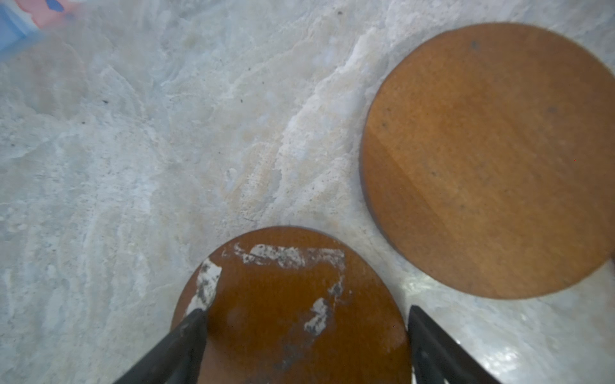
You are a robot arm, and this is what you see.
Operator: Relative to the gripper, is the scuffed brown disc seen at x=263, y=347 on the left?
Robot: Yes.
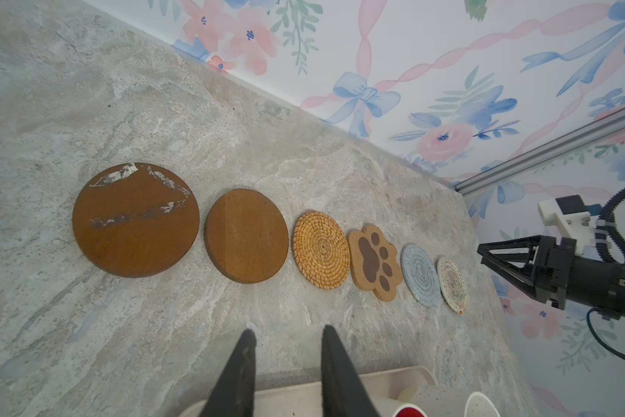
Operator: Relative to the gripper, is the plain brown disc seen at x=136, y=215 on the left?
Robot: Yes.
